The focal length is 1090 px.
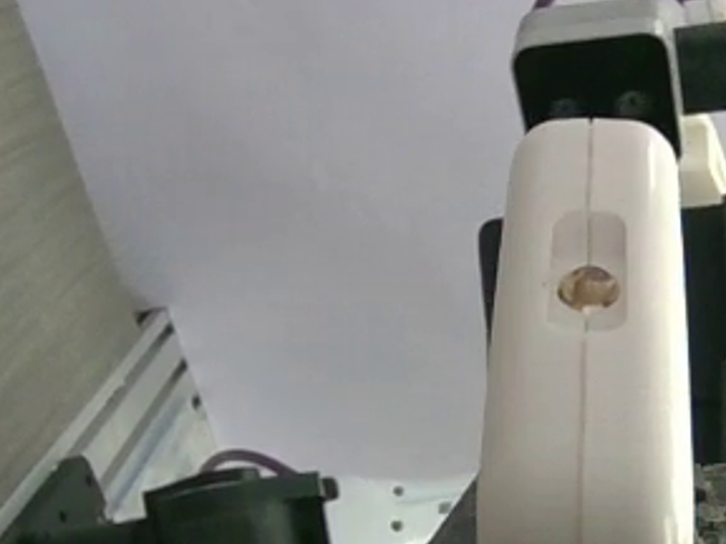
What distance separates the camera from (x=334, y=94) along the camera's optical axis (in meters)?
0.782

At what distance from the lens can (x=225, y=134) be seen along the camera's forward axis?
0.800 metres

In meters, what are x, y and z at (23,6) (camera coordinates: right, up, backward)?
(-0.209, 0.169, -0.784)

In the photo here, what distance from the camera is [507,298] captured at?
0.292 ft

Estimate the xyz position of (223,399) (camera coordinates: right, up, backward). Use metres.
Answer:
(-0.100, -0.098, -0.869)

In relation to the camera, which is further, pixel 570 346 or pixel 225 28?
pixel 225 28

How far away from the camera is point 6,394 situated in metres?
0.620

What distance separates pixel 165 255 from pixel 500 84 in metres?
0.269

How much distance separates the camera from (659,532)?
7.6 centimetres

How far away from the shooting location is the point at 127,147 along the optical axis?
80.9cm

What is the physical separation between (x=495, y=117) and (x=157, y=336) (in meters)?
0.285

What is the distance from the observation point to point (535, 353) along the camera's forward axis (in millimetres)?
84

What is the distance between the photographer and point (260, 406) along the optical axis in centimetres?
86.7

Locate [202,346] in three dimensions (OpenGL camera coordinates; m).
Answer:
(-0.112, -0.056, -0.856)

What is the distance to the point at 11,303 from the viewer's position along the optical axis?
64.8 centimetres

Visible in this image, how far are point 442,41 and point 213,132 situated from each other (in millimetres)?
170

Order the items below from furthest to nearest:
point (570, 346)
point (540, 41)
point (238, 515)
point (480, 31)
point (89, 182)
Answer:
1. point (89, 182)
2. point (480, 31)
3. point (238, 515)
4. point (540, 41)
5. point (570, 346)

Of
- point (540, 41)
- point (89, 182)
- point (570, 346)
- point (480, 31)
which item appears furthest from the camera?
point (89, 182)

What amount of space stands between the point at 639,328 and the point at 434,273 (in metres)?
0.734

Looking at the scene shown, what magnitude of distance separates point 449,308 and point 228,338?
16.5 centimetres

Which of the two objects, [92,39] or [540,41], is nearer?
[540,41]

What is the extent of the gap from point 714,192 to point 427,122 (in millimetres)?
502

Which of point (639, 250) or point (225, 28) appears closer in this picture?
point (639, 250)
